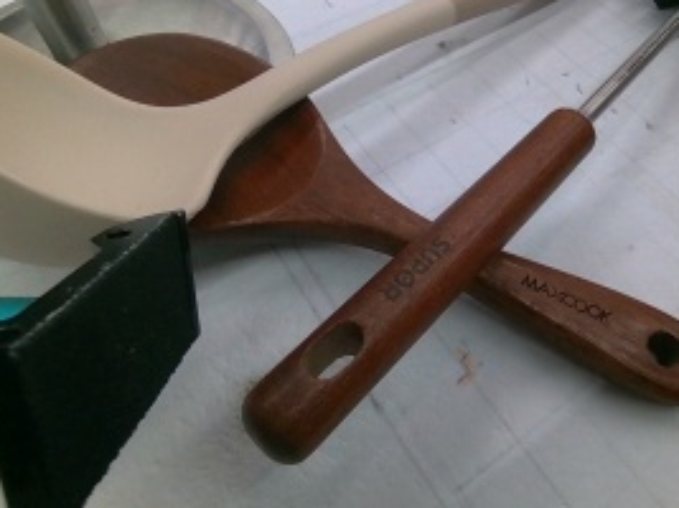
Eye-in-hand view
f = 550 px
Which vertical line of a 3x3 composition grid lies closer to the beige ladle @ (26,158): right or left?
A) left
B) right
A) left
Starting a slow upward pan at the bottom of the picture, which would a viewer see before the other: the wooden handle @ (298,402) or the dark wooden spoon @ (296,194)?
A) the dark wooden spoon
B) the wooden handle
B) the wooden handle
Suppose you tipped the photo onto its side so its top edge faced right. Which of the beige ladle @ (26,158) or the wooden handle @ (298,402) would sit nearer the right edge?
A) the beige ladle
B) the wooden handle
A) the beige ladle
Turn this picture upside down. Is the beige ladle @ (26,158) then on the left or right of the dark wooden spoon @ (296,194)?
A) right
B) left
A) right
